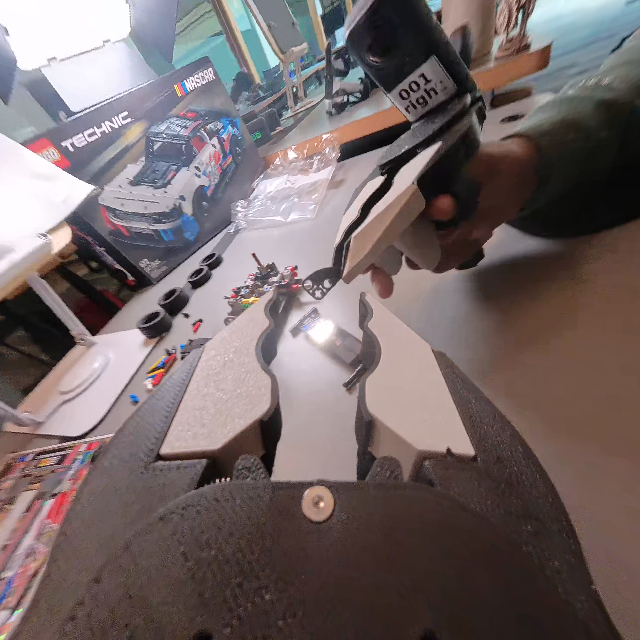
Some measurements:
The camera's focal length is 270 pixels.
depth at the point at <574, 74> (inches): 29
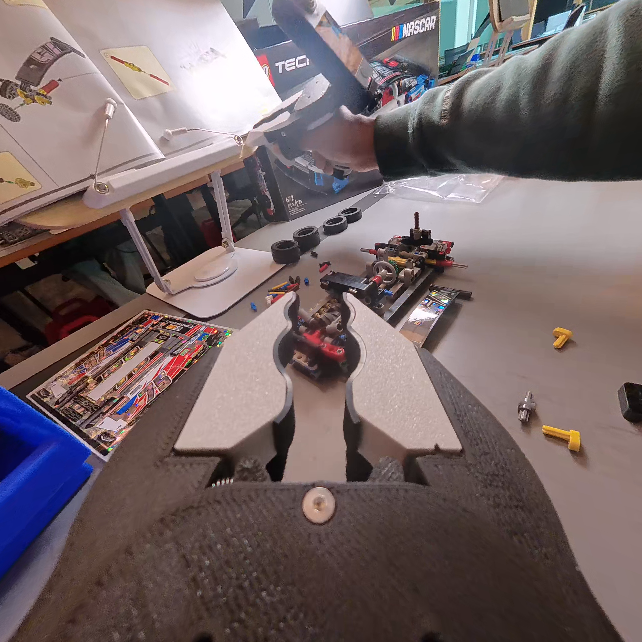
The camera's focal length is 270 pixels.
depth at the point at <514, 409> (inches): 7
